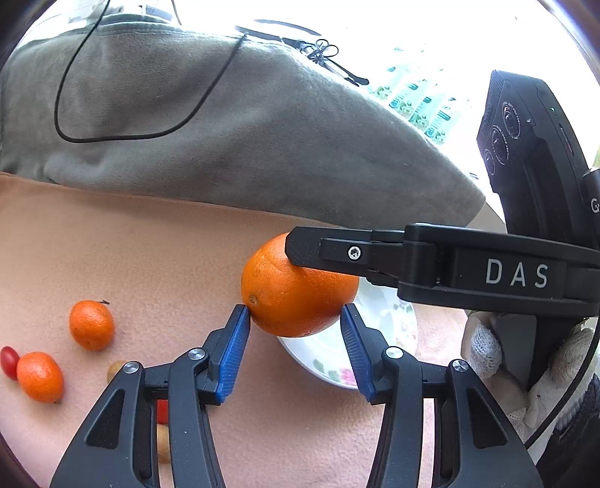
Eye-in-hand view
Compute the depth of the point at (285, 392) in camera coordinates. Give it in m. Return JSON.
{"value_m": 0.154}
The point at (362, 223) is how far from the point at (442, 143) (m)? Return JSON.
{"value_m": 0.338}
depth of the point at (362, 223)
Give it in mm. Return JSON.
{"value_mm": 332}
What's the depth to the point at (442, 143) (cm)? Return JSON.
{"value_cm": 42.4}
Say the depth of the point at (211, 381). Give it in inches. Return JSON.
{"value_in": 2.5}
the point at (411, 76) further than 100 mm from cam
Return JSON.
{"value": true}
